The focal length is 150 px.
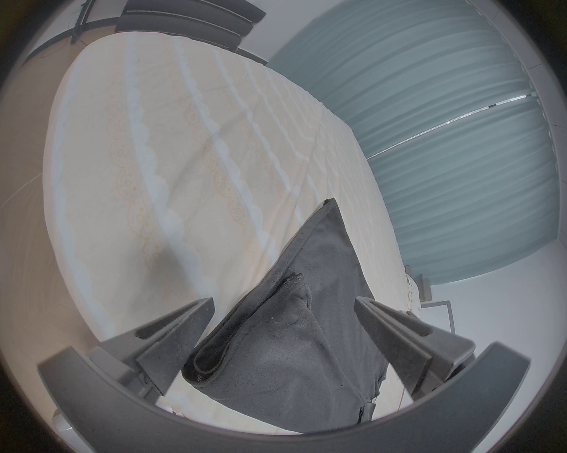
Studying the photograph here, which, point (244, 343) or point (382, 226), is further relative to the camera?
point (382, 226)

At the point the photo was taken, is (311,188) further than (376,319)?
Yes

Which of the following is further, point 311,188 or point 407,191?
point 407,191

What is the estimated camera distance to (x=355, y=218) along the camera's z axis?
38.6 cm

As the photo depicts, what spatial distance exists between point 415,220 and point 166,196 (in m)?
1.873

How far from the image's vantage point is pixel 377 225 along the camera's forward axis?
1.964ft

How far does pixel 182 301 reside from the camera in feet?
0.288

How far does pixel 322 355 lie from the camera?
0.152 meters

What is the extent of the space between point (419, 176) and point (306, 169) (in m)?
1.539

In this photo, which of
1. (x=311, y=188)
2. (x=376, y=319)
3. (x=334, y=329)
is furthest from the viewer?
(x=311, y=188)

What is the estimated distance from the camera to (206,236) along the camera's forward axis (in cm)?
11.3

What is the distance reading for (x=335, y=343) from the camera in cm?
18.3

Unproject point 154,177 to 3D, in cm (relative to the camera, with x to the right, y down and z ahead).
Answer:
(-9.7, -3.7, 9.2)

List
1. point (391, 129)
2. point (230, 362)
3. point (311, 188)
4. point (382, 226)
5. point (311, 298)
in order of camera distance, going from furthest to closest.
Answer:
point (391, 129) > point (382, 226) > point (311, 188) > point (311, 298) > point (230, 362)

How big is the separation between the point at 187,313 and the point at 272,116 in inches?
11.89

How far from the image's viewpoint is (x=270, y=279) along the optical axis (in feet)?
0.452

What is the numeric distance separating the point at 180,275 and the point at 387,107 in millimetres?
1764

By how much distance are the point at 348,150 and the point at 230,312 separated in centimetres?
75.2

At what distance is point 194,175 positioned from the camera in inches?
4.60

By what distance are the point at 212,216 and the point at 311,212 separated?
0.502 feet

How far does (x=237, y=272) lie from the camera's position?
12.4 cm

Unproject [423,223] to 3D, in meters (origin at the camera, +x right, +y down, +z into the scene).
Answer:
(1.450, -0.032, 1.230)

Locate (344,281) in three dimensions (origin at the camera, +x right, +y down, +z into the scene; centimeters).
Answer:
(10.5, 9.4, 24.1)
